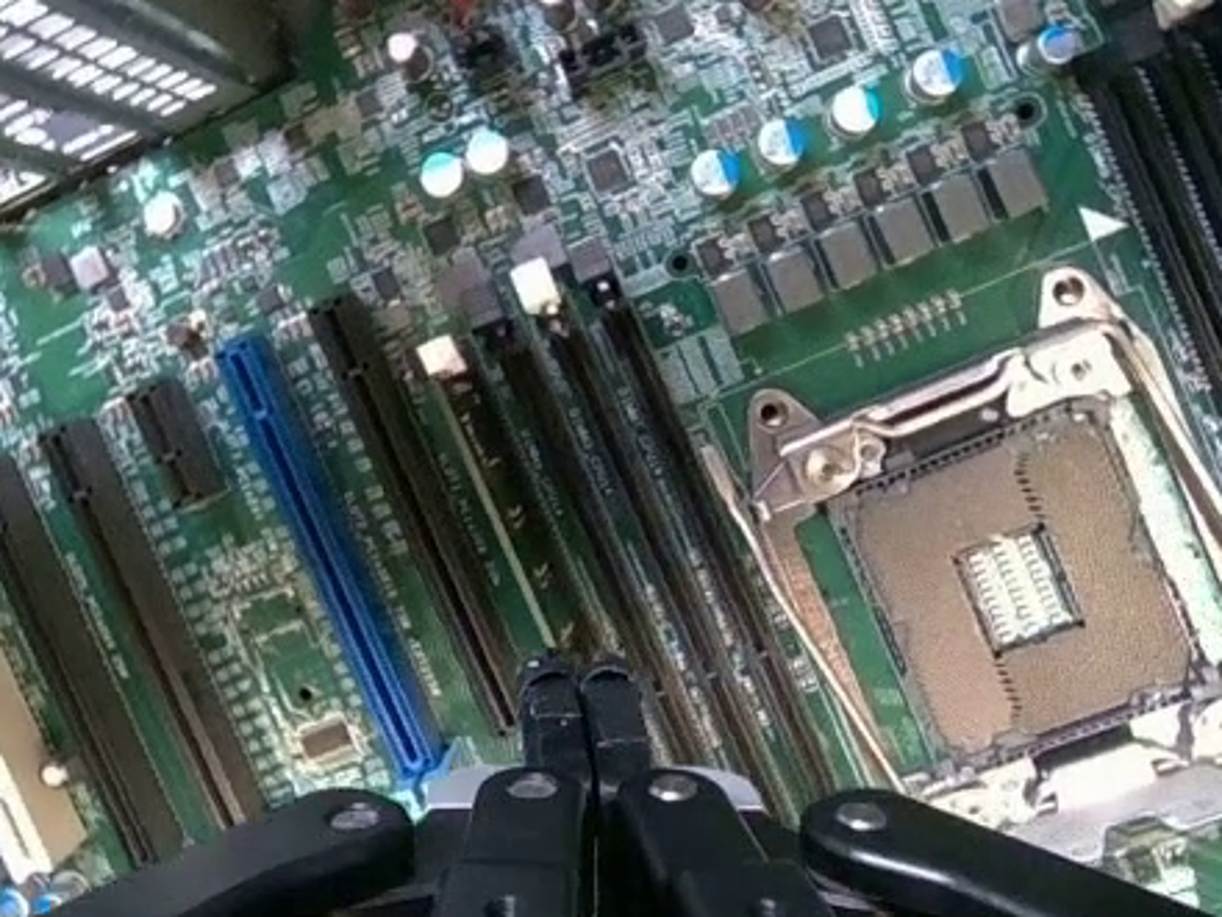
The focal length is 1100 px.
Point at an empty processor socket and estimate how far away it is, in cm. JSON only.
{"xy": [1012, 576], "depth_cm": 19.9}
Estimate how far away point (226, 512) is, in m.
0.22
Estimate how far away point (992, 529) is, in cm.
19.7
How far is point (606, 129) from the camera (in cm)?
20.3
